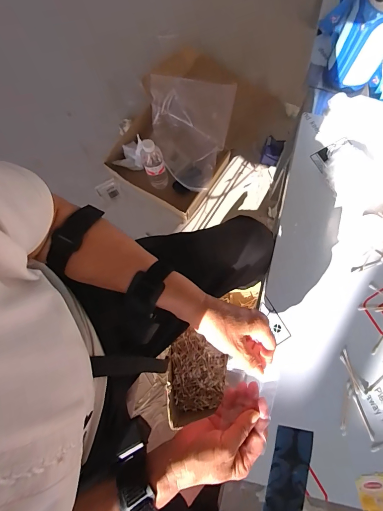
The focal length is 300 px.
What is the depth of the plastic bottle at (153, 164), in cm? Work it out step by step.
Edges: (146, 139), (161, 189)
Physical size ≈ 16.4 cm
Apparent size = sqrt((161 - 146)^2 + (189 - 139)^2) = 52 px
Distance from the camera = focal length * physical size / apparent size = 300 * 16.4 / 52 = 94.6 cm
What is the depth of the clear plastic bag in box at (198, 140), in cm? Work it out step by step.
Edges: (194, 79), (195, 192)
Physical size ≈ 38.2 cm
Apparent size = sqrt((195 - 194)^2 + (192 - 79)^2) = 113 px
Distance from the camera = focal length * physical size / apparent size = 300 * 38.2 / 113 = 101.4 cm
